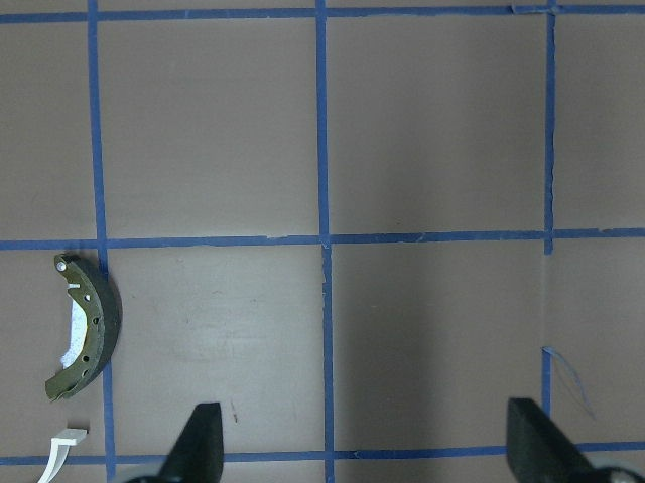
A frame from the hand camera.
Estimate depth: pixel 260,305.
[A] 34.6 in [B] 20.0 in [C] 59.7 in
[B]
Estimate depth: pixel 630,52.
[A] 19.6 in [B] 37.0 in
[A]
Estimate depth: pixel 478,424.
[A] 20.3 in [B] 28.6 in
[A]
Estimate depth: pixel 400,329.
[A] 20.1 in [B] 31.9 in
[A]
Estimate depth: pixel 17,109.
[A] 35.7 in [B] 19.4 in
[B]
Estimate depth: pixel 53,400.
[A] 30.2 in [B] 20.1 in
[B]
